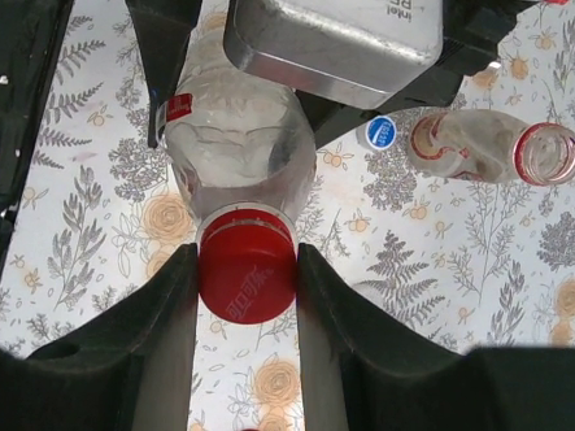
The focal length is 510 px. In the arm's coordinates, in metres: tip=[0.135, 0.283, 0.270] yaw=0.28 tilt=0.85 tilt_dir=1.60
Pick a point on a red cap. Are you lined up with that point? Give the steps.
Red cap: at (245, 252)
Spot straight below the gripper: (248, 255)
Error right in the image ≈ -0.003 m
Error up in the image ≈ 0.002 m
Image right, in the arm's axes = (cos(yaw), sin(yaw)) = (cos(0.28), sin(0.28)) = (0.961, 0.276)
Image up, in the arm's axes = (-sin(yaw), cos(yaw)) = (-0.276, 0.961)
Move = error right × image right + error up × image up = -0.003 × (0.961, 0.276) + 0.002 × (-0.276, 0.961) = (-0.003, 0.001) m
Goal = tip + move = (0.135, 0.283) + (-0.003, 0.001) = (0.132, 0.284) m
Distance to move = √((-0.003)² + 0.001²) = 0.003 m
Lined up (within 0.02 m)? 0.003 < 0.02, so yes
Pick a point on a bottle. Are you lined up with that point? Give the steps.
Bottle: at (482, 146)
Spot straight below the gripper: (248, 255)
Error right in the image ≈ 0.212 m
Error up in the image ≈ 0.037 m
Image right, in the arm's axes = (cos(yaw), sin(yaw)) = (cos(0.28), sin(0.28)) = (0.961, 0.276)
Image up, in the arm's axes = (-sin(yaw), cos(yaw)) = (-0.276, 0.961)
Move = error right × image right + error up × image up = 0.212 × (0.961, 0.276) + 0.037 × (-0.276, 0.961) = (0.194, 0.094) m
Goal = tip + move = (0.135, 0.283) + (0.194, 0.094) = (0.329, 0.377) m
Distance to move = √(0.194² + 0.094²) = 0.216 m
Lined up (within 0.02 m)? 0.216 ≥ 0.02, so no
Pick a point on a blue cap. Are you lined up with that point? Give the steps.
Blue cap: at (380, 131)
Spot straight below the gripper: (248, 255)
Error right in the image ≈ 0.177 m
Error up in the image ≈ 0.050 m
Image right, in the arm's axes = (cos(yaw), sin(yaw)) = (cos(0.28), sin(0.28)) = (0.961, 0.276)
Image up, in the arm's axes = (-sin(yaw), cos(yaw)) = (-0.276, 0.961)
Move = error right × image right + error up × image up = 0.177 × (0.961, 0.276) + 0.050 × (-0.276, 0.961) = (0.156, 0.097) m
Goal = tip + move = (0.135, 0.283) + (0.156, 0.097) = (0.291, 0.380) m
Distance to move = √(0.156² + 0.097²) = 0.184 m
Lined up (within 0.02 m)? 0.184 ≥ 0.02, so no
